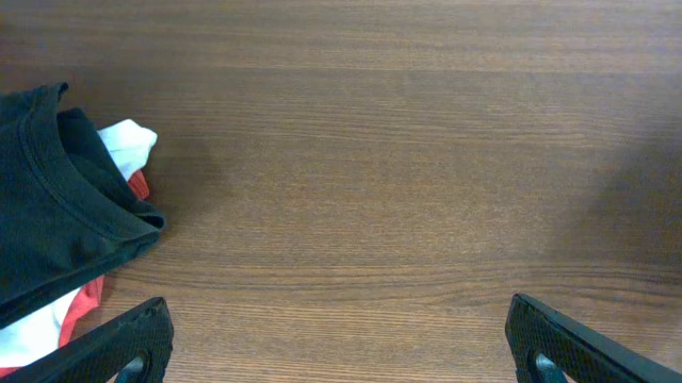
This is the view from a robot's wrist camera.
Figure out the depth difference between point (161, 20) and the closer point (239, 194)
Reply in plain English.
Seen from the camera, point (161, 20) lies further off than point (239, 194) by about 113mm.
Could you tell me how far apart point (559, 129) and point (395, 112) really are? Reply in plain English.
The Euclidean distance from point (559, 129) to point (395, 112) measures 184mm.
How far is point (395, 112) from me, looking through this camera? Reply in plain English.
Looking through the camera, point (395, 112) is about 397mm away.
